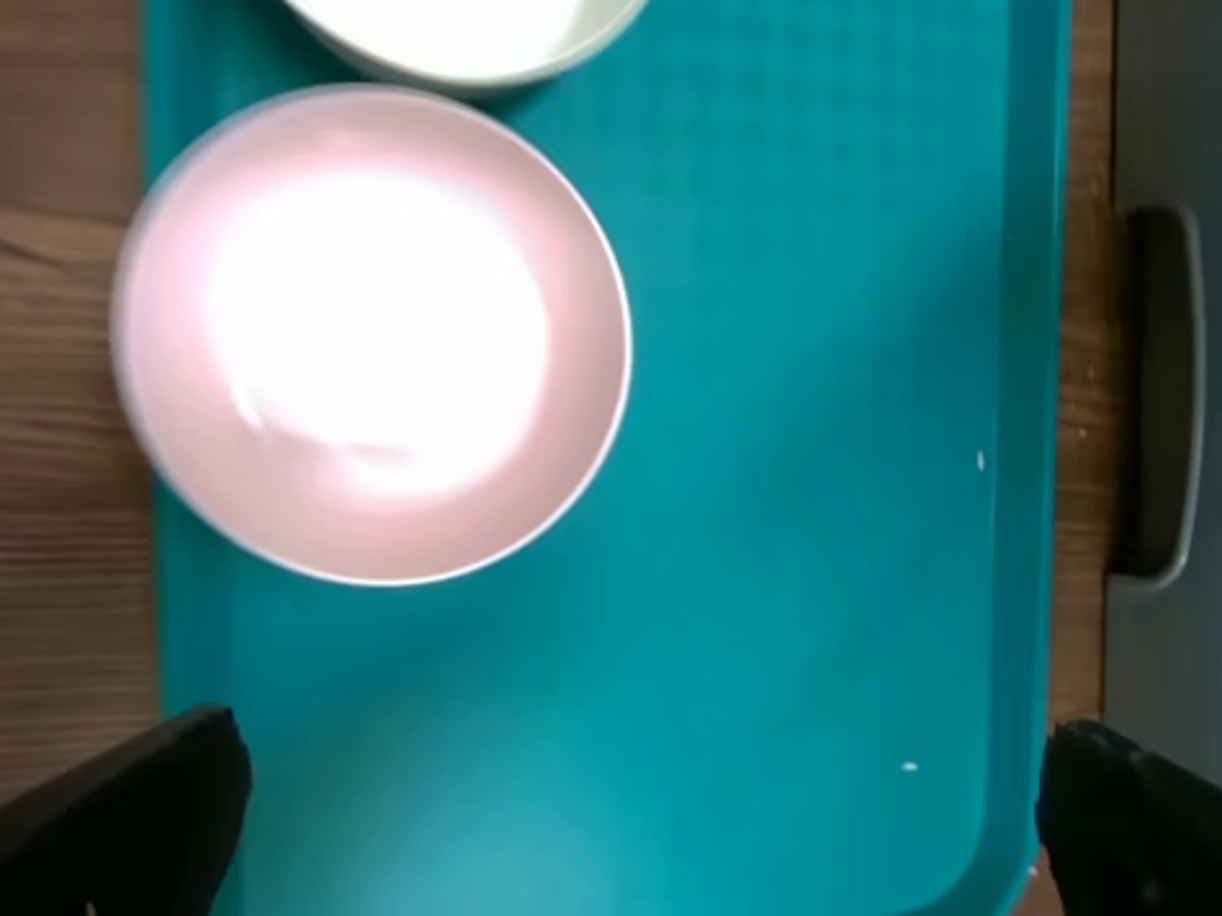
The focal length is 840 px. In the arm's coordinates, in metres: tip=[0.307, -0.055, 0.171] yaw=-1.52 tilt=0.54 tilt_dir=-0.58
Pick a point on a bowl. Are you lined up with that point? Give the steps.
Bowl: at (371, 325)
Where the gripper would land: (479, 575)
Offset right in the image: about -0.025 m
Offset up in the image: about 0.066 m
Image right, in the arm's axes = (cos(yaw), sin(yaw)) = (cos(-1.52), sin(-1.52)) = (0.051, -0.999)
Image up, in the arm's axes = (-sin(yaw), cos(yaw)) = (0.999, 0.051)
Move = offset right * image right + offset up * image up = -0.025 * (0.051, -0.999) + 0.066 * (0.999, 0.051) = (0.065, 0.028) m
Target = tip + move = (0.307, -0.055) + (0.065, 0.028) = (0.372, -0.027) m
Distance to move = sqrt(0.065^2 + 0.028^2) = 0.071 m
Lined up (within 0.02 m)? 0.071 >= 0.02, so no
